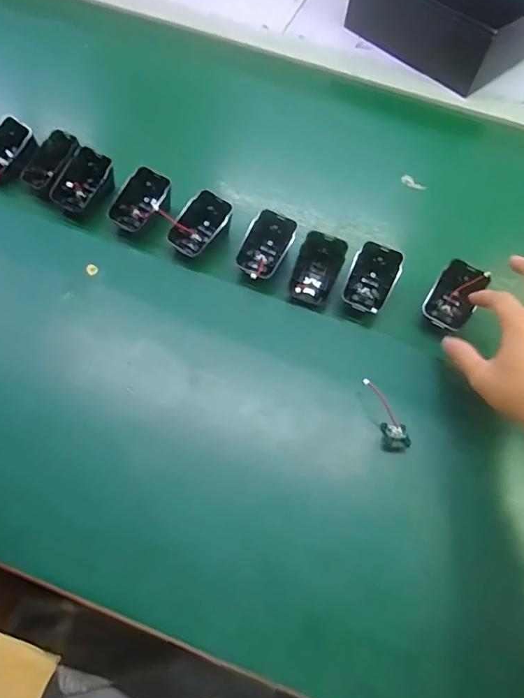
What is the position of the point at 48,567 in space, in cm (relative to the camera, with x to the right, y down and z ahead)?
(-17.2, 17.6, 37.8)

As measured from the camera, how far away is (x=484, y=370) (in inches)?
14.78

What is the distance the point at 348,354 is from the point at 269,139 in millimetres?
706

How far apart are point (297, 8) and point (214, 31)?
13.6 centimetres

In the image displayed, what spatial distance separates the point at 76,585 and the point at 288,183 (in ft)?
3.005

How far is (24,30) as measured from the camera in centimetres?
85.0

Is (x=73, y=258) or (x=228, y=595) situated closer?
(x=228, y=595)

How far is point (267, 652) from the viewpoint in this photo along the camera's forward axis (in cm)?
34.3

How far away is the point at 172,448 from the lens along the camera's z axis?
407 millimetres

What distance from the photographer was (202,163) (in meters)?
1.051

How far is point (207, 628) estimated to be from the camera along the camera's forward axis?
349 mm

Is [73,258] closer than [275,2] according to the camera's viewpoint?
Yes

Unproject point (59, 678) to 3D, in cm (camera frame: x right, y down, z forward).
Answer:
(-18.8, 30.6, 43.5)

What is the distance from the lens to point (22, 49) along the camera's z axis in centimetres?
88.5

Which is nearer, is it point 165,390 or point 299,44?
point 165,390

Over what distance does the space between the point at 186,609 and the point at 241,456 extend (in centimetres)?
12.1

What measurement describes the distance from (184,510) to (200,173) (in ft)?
2.907

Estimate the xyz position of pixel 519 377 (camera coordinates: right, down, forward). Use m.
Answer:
(0.194, 0.022, 0.355)

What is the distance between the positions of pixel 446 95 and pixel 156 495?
2.106 feet

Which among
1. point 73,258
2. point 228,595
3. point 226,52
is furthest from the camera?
point 226,52

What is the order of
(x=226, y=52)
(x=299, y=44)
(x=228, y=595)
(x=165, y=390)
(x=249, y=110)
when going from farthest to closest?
1. (x=249, y=110)
2. (x=226, y=52)
3. (x=299, y=44)
4. (x=165, y=390)
5. (x=228, y=595)

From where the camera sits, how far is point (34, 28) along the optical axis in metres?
0.843

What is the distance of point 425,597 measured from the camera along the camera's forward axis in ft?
1.182
